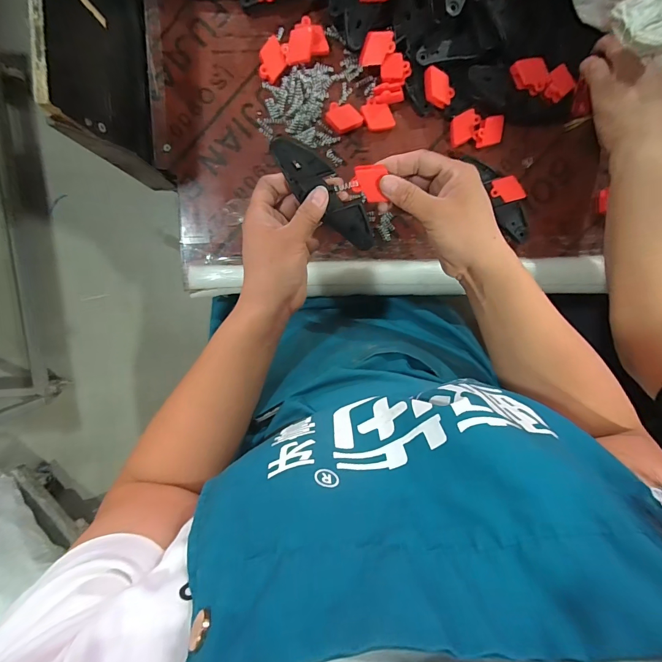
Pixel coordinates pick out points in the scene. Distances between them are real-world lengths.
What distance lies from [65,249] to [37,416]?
56.1 centimetres

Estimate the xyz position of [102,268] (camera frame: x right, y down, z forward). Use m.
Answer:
(-0.770, -0.209, 1.181)

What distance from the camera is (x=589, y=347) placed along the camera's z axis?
0.317 metres

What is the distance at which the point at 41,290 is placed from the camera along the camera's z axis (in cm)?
115.1

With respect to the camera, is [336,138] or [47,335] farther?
[47,335]

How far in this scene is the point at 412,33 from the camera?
0.407 meters

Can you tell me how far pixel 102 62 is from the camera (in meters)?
0.356

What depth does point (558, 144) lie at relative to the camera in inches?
17.24

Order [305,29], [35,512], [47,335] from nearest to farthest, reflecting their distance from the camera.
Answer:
[305,29], [35,512], [47,335]

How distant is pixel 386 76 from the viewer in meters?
0.408

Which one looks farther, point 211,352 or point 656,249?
point 656,249

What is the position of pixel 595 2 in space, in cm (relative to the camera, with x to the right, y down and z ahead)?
(27.5, -34.2, 36.5)

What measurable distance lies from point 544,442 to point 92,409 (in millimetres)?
1455

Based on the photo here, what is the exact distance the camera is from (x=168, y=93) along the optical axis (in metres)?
0.427

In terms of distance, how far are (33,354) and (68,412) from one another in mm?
224

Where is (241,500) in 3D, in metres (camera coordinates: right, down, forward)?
(-0.047, 0.088, 0.182)

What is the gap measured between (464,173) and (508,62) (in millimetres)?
218

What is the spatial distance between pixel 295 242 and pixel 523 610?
0.864ft

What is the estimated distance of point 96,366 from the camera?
1.240 m

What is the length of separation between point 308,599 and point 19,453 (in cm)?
158.8

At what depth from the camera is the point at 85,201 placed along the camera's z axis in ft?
3.681

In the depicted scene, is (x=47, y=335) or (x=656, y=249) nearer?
(x=656, y=249)

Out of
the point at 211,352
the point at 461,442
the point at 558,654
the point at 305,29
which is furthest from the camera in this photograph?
the point at 305,29
